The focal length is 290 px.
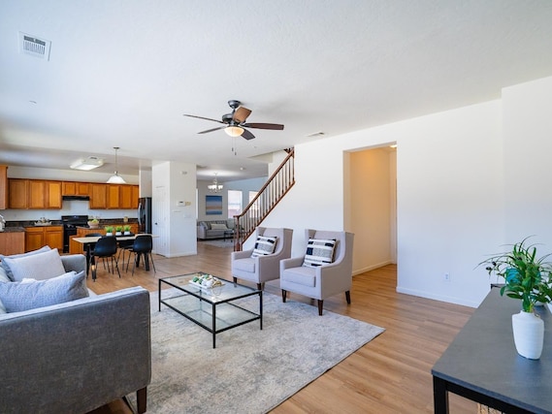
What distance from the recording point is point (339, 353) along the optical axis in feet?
8.58

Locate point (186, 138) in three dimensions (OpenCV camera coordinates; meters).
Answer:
(-1.66, -1.29, 5.40)

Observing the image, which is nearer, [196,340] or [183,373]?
[183,373]

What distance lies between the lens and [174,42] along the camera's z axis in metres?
2.33

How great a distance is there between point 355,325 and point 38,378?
276 cm

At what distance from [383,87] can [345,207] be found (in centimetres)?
241

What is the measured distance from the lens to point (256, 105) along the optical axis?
3.76m

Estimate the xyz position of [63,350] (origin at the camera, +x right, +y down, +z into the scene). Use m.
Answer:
(-1.14, 0.77, 1.56)

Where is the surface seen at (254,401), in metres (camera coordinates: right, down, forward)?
(-0.14, 1.33, 1.97)

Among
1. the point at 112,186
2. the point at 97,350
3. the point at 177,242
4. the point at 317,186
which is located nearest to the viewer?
the point at 97,350

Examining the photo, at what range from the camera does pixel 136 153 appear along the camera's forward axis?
22.4 ft

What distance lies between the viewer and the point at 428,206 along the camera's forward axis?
4.22 meters

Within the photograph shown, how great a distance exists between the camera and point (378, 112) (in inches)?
159

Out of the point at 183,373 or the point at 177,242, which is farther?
the point at 177,242

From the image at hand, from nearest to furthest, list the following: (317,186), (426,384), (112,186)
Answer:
(426,384) → (317,186) → (112,186)

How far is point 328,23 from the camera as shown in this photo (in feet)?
6.94

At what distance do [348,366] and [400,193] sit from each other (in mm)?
2922

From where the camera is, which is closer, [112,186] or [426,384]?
[426,384]

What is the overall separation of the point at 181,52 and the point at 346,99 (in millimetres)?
1979

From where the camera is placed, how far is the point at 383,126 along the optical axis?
15.3 ft

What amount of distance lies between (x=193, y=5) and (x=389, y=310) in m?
3.78

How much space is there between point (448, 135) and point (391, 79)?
1.58m

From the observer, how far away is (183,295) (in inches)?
157
